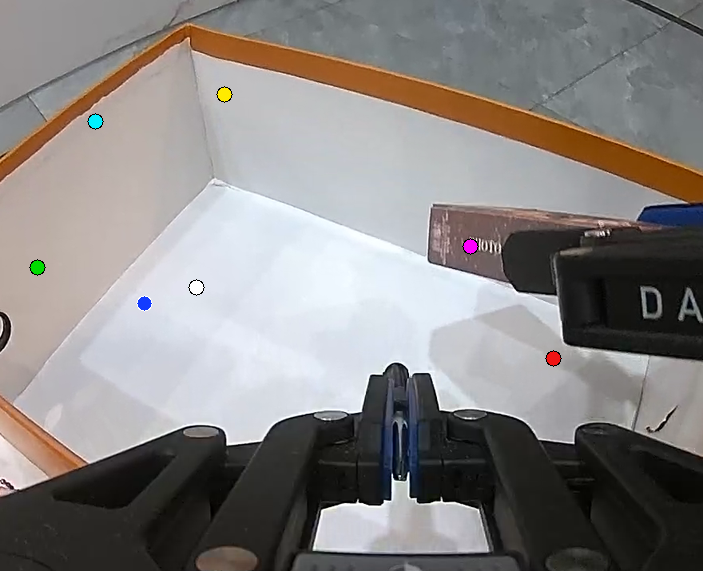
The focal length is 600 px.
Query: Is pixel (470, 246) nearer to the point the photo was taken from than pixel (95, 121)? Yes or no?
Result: yes
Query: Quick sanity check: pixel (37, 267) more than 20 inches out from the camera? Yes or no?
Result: no
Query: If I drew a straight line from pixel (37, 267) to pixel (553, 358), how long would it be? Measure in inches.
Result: 10.3 inches
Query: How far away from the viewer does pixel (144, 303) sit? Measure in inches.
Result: 12.4 inches
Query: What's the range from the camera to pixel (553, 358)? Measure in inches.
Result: 11.4 inches
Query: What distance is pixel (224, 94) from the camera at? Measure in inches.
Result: 12.6 inches
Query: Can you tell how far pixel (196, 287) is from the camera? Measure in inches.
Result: 12.7 inches
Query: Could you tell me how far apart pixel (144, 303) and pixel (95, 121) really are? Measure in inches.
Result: 4.0 inches
